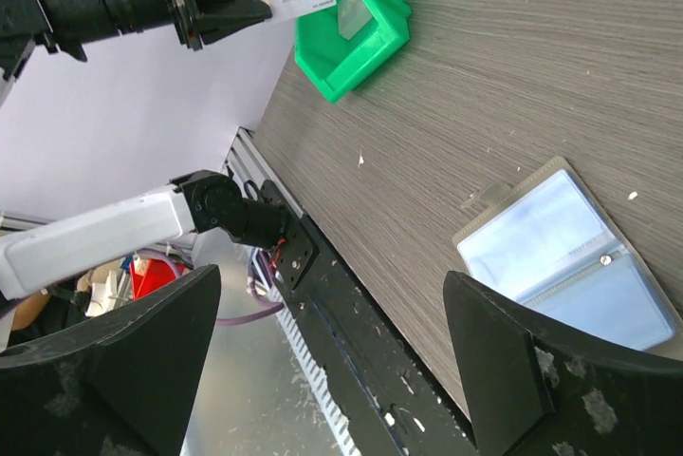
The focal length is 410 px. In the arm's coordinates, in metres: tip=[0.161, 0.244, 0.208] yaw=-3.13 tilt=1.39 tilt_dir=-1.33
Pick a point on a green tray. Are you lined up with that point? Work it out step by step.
Green tray: at (335, 73)
Going straight down, the gripper lands at: (572, 329)
Error right in the picture ≈ -0.175 m
Error up in the picture ≈ 0.307 m
Picture right, in the arm's axes = (cos(yaw), sin(yaw)) = (cos(-3.13), sin(-3.13)) = (-1.000, -0.012)
Picture up, in the arm's axes = (-sin(yaw), cos(yaw)) = (0.012, -1.000)
Move = error right · picture right + error up · picture up = -0.175 · (-1.000, -0.012) + 0.307 · (0.012, -1.000) = (0.179, -0.305) m
Goal = tip + move = (0.161, 0.244) + (0.179, -0.305) = (0.340, -0.061) m
Distance to move = √(0.179² + (-0.305)²) = 0.354 m
Lined up (within 0.02 m)? 0.354 ≥ 0.02, so no
